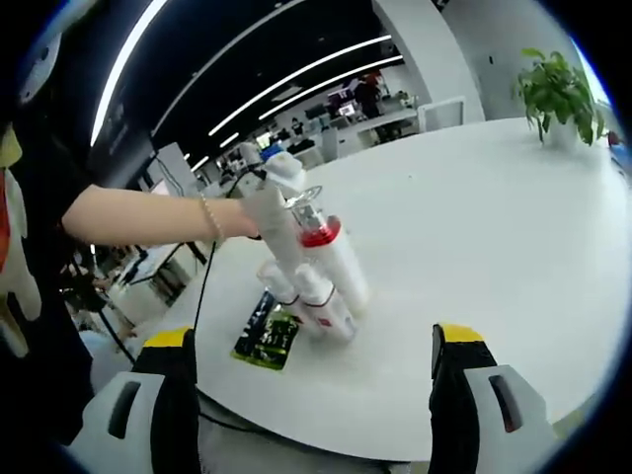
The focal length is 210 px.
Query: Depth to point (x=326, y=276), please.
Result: 19.8 centimetres.
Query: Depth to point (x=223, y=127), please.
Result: 460.4 centimetres.
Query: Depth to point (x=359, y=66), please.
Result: 374.8 centimetres.
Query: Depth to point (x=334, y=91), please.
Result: 429.9 centimetres.
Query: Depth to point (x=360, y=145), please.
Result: 223.2 centimetres.
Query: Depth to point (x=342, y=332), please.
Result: 21.6 centimetres.
